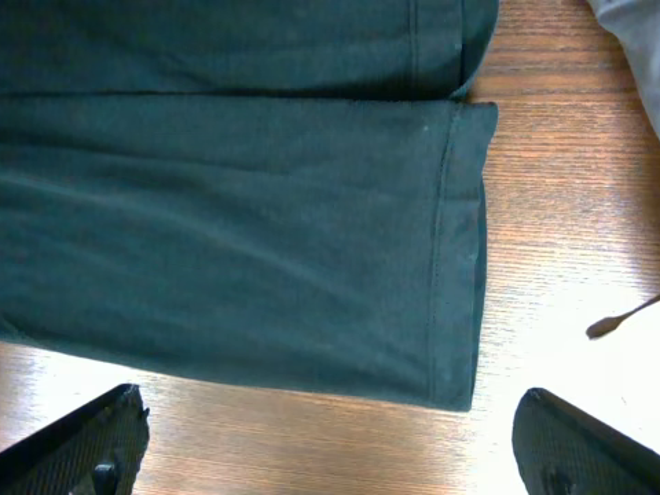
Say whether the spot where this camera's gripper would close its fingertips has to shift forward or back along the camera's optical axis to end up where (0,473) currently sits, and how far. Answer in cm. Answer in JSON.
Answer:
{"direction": "back", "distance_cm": 3.7}

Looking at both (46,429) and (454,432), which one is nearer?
(46,429)

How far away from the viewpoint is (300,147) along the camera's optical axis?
23.7cm

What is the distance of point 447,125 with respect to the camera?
216mm

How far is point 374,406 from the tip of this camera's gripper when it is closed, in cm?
18.4

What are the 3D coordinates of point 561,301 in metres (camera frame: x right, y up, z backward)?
(0.121, -0.028, -0.232)

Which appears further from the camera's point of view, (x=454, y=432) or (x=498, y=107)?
(x=454, y=432)

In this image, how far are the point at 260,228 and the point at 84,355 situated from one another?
157 mm

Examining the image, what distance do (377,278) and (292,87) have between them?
0.111m

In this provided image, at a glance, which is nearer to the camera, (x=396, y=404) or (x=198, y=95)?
(x=198, y=95)

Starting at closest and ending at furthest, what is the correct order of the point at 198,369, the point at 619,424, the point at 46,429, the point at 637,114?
the point at 46,429
the point at 637,114
the point at 619,424
the point at 198,369

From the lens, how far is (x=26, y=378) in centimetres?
31.2

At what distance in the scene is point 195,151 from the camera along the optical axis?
24.9cm

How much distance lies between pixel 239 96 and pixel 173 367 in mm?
173

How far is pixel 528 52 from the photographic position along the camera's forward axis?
0.208m

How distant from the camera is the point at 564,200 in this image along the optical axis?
220 millimetres

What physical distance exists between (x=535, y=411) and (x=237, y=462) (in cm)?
25.7

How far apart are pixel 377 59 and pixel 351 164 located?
0.053 metres

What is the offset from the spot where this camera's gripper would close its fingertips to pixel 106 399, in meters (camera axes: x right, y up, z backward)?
(-0.042, 0.006, 0.012)

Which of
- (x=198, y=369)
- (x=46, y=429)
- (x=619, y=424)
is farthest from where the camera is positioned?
(x=198, y=369)

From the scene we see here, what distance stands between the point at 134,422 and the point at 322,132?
175 mm

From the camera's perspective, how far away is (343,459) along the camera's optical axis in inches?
10.97

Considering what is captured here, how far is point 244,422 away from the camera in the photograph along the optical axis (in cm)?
28.7

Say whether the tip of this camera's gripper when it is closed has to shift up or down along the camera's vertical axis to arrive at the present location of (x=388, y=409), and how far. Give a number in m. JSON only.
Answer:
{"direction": "down", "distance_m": 0.061}

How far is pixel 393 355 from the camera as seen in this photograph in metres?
0.255

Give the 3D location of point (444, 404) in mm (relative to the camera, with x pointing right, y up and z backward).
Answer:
(66, -90, -255)

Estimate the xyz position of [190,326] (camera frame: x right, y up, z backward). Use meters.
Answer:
(-0.087, -0.049, -0.277)
